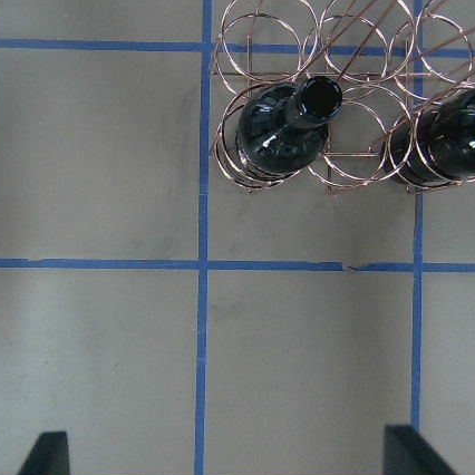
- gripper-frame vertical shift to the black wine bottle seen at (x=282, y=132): 12.3 centimetres up
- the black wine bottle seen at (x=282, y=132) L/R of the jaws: right
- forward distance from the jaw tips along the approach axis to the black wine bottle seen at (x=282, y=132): 23.0 centimetres
